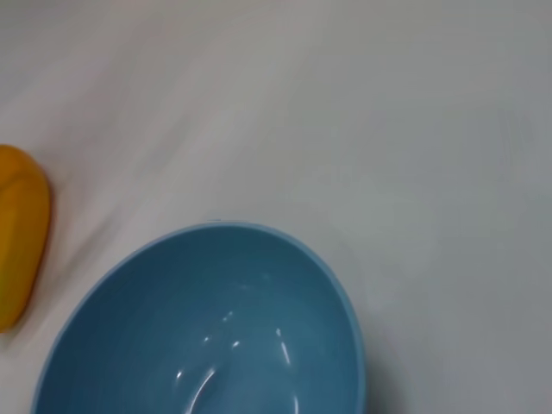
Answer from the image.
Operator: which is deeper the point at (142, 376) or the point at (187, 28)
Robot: the point at (187, 28)
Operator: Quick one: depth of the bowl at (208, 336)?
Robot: 0.28 m
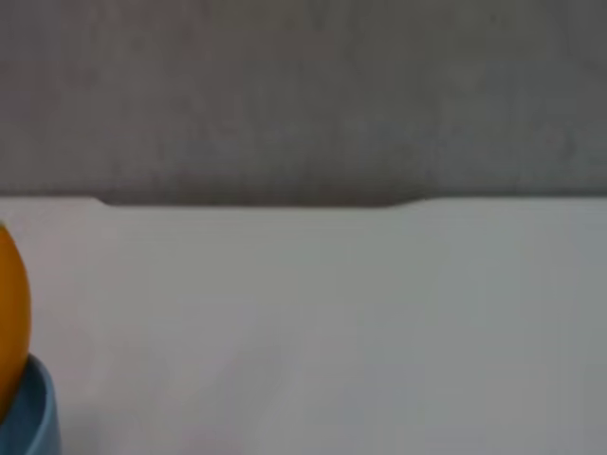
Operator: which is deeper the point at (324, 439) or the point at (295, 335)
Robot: the point at (295, 335)
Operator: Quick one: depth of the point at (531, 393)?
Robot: 0.31 m
